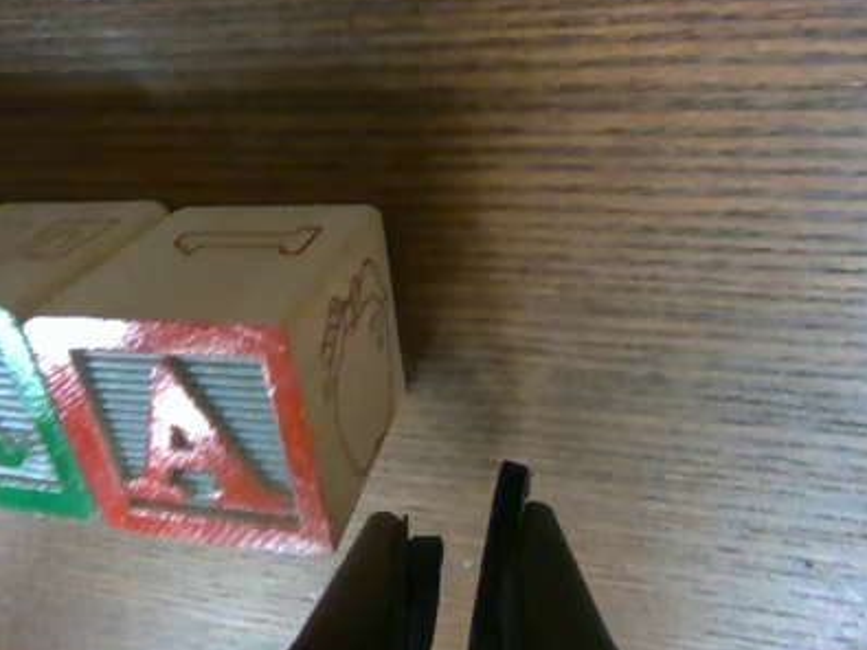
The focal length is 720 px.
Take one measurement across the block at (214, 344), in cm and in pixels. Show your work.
Real size: about 4.1 cm
Edges: (211, 209), (219, 542)
Size in the image = sqrt((219 - 211)^2 + (542 - 209)^2) = 333 px
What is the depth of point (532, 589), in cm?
6.8
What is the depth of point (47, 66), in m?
0.093
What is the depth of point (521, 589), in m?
0.068
